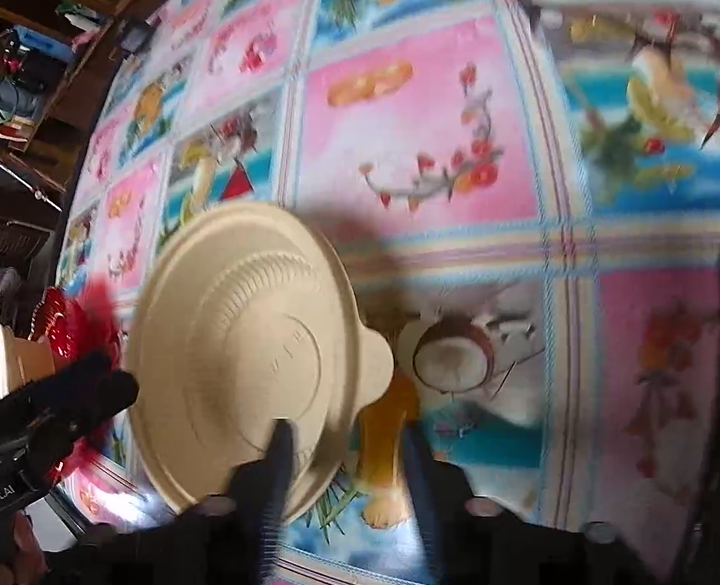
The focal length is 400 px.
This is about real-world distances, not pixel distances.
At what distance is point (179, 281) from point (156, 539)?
0.152 metres

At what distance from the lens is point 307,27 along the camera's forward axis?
0.248m

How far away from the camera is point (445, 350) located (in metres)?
0.152

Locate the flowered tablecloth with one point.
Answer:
(416,139)

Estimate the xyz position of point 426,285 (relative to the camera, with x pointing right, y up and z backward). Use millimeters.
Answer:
(27, 3, -163)

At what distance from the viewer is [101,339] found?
314mm

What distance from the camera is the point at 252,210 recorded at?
0.547 feet

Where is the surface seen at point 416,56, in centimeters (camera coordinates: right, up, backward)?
(3.2, 13.1, -19.1)

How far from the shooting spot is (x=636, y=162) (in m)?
0.125

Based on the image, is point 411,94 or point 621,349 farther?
point 411,94

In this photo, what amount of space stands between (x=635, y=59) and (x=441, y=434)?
193mm

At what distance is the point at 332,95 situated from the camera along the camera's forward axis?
0.706ft

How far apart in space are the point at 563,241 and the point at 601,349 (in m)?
0.043

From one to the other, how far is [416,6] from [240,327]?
0.220m

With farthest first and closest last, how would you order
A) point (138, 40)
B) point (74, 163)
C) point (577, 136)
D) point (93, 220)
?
1. point (74, 163)
2. point (138, 40)
3. point (93, 220)
4. point (577, 136)

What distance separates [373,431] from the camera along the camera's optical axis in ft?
0.526

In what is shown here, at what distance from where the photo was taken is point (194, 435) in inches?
7.41

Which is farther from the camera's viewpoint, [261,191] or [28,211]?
[28,211]
